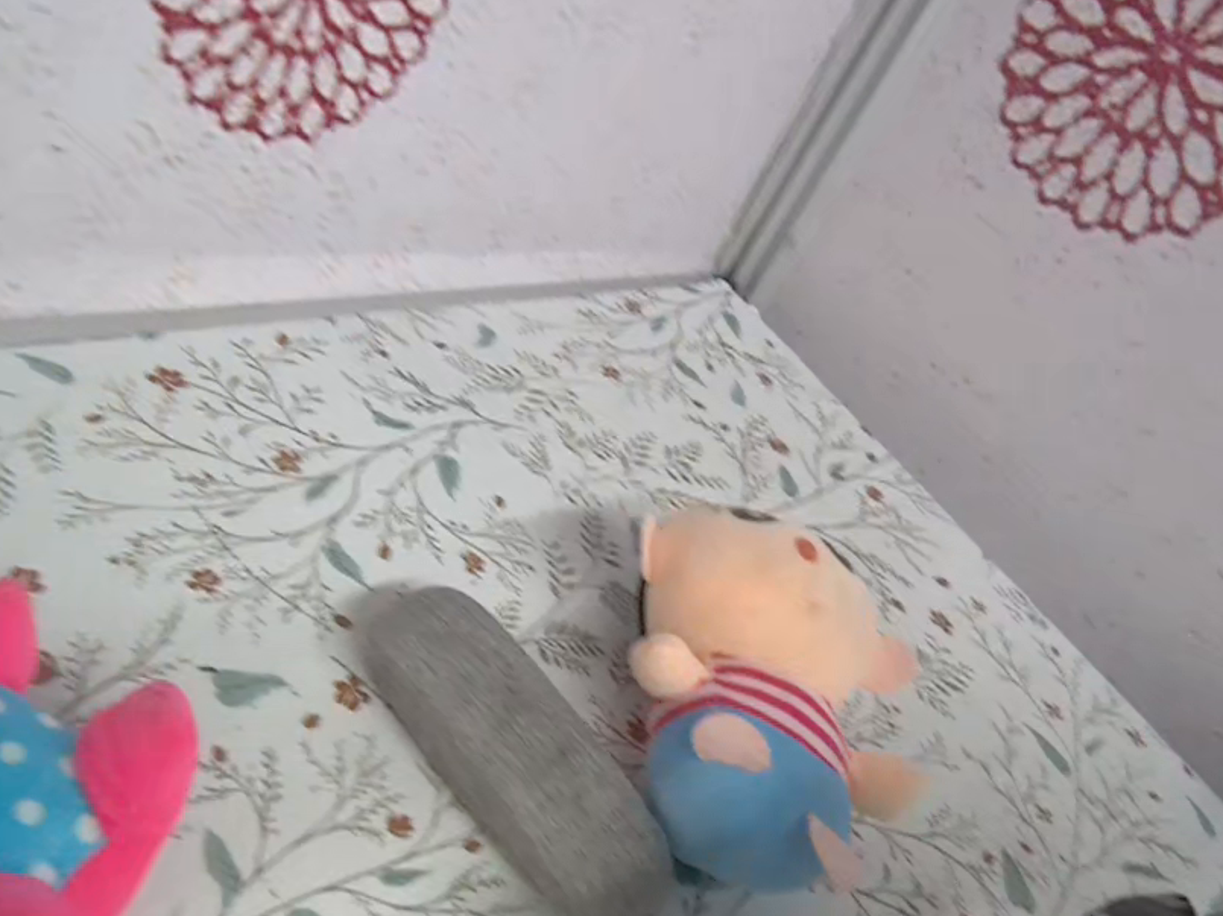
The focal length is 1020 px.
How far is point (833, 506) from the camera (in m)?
0.645
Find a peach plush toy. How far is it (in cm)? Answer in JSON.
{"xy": [760, 649], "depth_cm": 45.3}
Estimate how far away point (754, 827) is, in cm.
40.8
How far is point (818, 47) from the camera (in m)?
0.751
